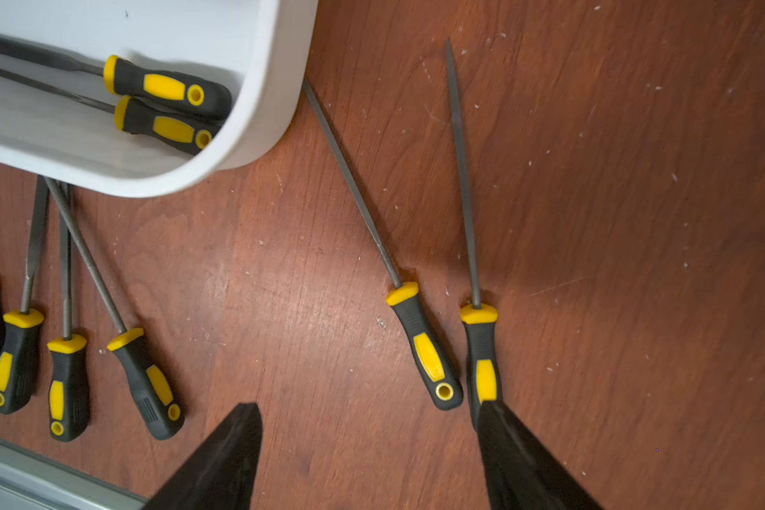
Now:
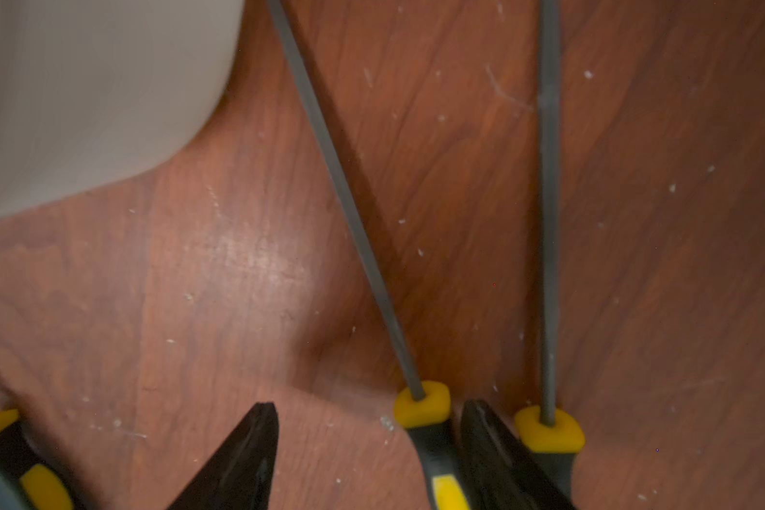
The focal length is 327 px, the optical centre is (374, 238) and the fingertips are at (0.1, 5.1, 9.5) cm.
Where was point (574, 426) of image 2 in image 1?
[493, 309]
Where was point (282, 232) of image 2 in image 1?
[317, 199]
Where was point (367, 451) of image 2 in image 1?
[370, 345]
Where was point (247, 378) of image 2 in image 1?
[293, 296]
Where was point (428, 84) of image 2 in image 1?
[395, 115]
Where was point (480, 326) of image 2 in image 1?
[434, 252]
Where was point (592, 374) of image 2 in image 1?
[503, 279]
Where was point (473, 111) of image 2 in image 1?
[419, 127]
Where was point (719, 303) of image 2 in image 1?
[569, 229]
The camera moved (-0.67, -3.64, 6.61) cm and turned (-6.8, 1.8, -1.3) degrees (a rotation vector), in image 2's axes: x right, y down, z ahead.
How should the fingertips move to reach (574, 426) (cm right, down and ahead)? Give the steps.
Same point in image 1: (493, 309)
Lens distortion: small
Without the rotation = (493, 309) rotated by (6.8, -1.8, 1.3) degrees = (478, 271)
Shift in y = 271 − 426 = -155 px
Pixels from centre = 271 − 238 = 33 px
Depth = (focal length × move down − pixels from centre × move ahead) / shift = (327 × (-3.64) − 33 × 6.61) / (-155) = (-1190.28 − 218.13) / (-155) = -1408.41 / (-155) = 9.1 cm
Right of the camera ≈ 5.6 cm
Down from the camera ≈ 4.9 cm
From the fingertips = (right, down, depth) − fingertips = (5.6, 4.9, 9.1) − (0.1, 5.1, 9.5) = (5.5, -0.2, -0.4) cm
Would closing now pinch that exact spot? no
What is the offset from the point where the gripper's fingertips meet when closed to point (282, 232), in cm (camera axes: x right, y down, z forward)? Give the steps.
Same point in image 1: (317, 199)
Lens distortion: small
Without the rotation = (317, 199) rotated by (6.8, -1.8, 1.3) degrees = (306, 157)
Shift in y = 157 − 232 = -75 px
Pixels from centre = 157 − 238 = -81 px
Depth = (focal length × move down − pixels from centre × move ahead) / shift = (327 × (-3.64) − (-81) × 6.61) / (-75) = (-1190.28 − (-535.41)) / (-75) = -654.87 / (-75) = 8.7 cm
Right of the camera = (x − centre x) × depth / focal length = (282 − 374) × 8.7 / 327 = -2.4 cm
Down from the camera = (y − centre y) × depth / focal length = (232 − 238) × 8.7 / 327 = -0.2 cm
From the fingertips = (right, down, depth) − fingertips = (-2.4, -0.2, 8.7) − (0.1, 5.1, 9.5) = (-2.5, -5.3, -0.8) cm
Would closing now pinch that exact spot? no
